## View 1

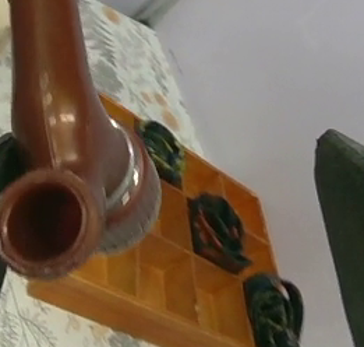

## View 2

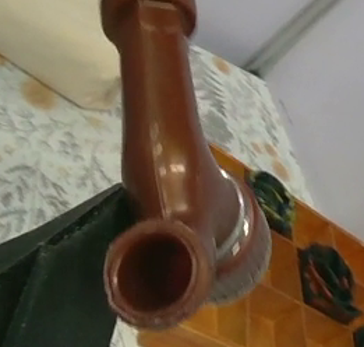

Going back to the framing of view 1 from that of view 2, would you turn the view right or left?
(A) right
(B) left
A
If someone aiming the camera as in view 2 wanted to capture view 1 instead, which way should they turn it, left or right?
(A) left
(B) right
B
